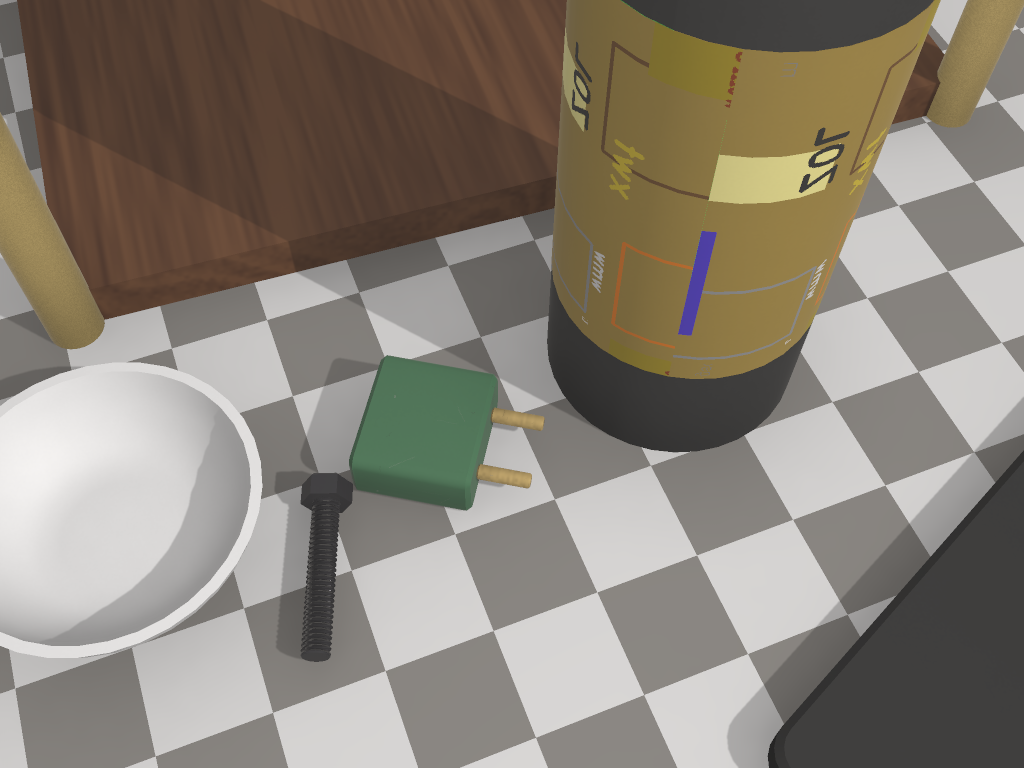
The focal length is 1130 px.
Input: i need the depth for the bowl at (118, 506)
In cm, please. No need to be exact.
Output: Somewhere near 32 cm.
Input: Quick one: depth of the plug at (432, 434) in cm? No need to be exact.
Output: Roughly 31 cm from the viewpoint.
Input: What is the depth value of pixel (215, 275) in cm? No need to be exact.
Output: Depth: 36 cm.
Input: Between the bowl at (118, 506) and the bolt at (322, 559), how far is it in cm? No need to be exact.
Output: That's roughly 6 cm.
Input: Which is closer to the camera if you compare pixel (377, 9) and pixel (255, 460)?
Output: Pixel (255, 460).
